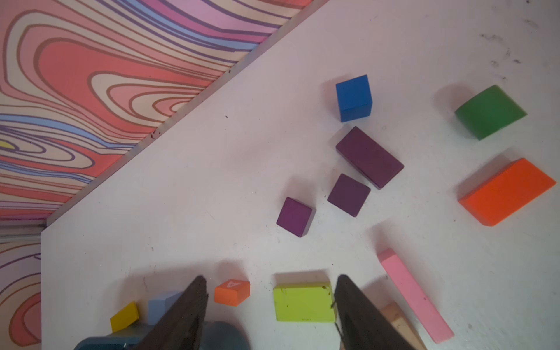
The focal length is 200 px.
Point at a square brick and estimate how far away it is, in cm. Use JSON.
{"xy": [294, 220], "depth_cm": 20.4}
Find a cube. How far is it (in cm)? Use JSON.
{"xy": [353, 90], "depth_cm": 20.0}
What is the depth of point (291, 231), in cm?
20.3
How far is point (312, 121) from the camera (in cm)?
24.4
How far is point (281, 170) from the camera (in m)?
0.251
